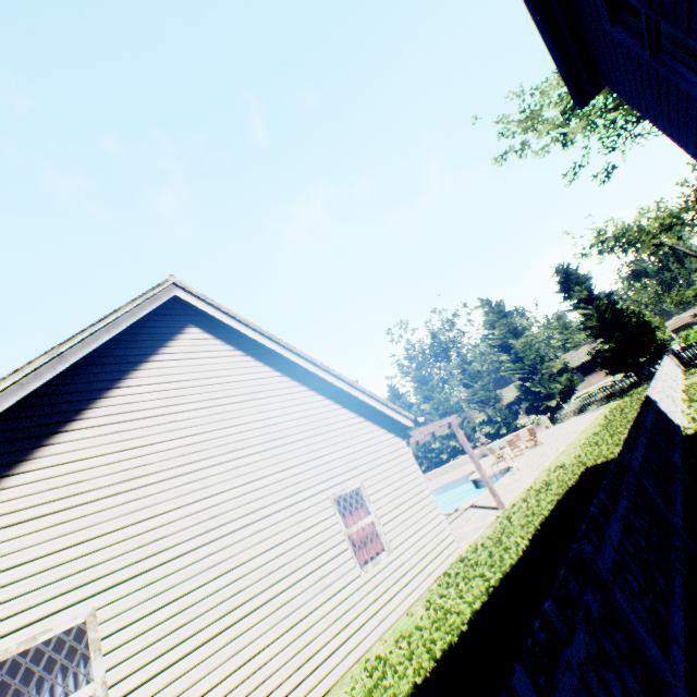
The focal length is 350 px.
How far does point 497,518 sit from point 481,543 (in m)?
2.28

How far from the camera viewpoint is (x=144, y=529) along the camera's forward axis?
510cm

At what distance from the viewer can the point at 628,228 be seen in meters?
41.8

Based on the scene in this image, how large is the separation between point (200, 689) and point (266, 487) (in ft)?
9.03

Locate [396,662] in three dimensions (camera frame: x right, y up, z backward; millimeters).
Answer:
(705, -4568, -5066)

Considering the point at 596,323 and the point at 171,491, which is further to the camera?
the point at 596,323

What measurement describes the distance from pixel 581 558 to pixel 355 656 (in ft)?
16.4

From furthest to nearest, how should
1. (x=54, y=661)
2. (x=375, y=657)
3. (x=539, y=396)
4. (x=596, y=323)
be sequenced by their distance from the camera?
(x=539, y=396) → (x=596, y=323) → (x=375, y=657) → (x=54, y=661)

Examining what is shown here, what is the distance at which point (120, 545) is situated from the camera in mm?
4848

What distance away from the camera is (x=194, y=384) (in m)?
6.84

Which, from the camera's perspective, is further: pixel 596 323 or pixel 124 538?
pixel 596 323

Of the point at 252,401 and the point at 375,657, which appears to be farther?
the point at 252,401

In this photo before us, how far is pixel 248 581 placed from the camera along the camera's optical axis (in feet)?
18.1

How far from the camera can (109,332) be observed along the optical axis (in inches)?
236

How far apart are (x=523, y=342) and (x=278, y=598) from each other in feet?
113

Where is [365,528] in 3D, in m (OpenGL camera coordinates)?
(0.38, -4.03, -7.79)

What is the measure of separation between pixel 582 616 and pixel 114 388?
6.71 metres

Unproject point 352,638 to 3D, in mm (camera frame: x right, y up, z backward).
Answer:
(65, -4974, -5973)

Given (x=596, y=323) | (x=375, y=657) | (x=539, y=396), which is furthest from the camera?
(x=539, y=396)

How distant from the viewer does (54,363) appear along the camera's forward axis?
17.2 ft

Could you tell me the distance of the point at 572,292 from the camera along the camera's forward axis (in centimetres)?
3095

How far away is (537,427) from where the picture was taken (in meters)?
30.1

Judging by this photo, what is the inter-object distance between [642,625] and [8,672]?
6354 mm
